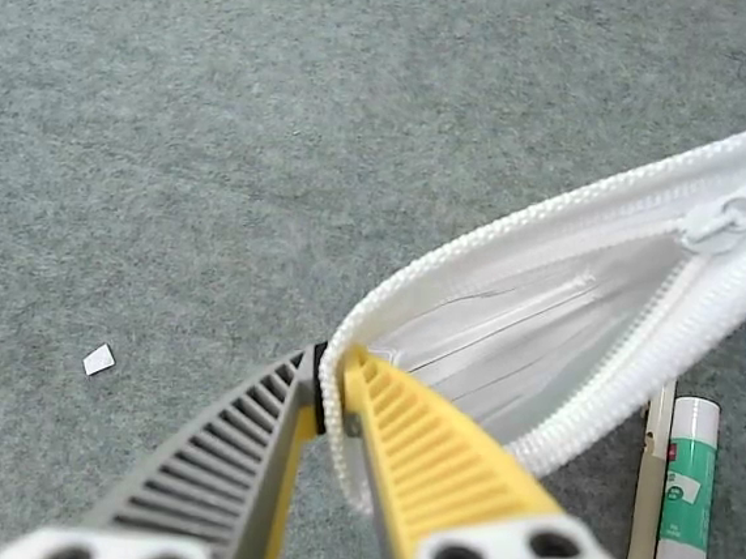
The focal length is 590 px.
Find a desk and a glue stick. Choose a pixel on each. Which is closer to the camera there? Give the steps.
Desk: at (146, 149), depth: about 37.4 cm
Glue stick: at (686, 476), depth: about 27.9 cm
Depths: 27.9 < 37.4
Closer: glue stick
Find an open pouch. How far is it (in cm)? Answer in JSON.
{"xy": [540, 332], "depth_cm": 14.7}
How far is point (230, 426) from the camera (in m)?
0.106
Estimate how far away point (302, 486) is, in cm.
28.9
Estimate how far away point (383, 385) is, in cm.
12.3
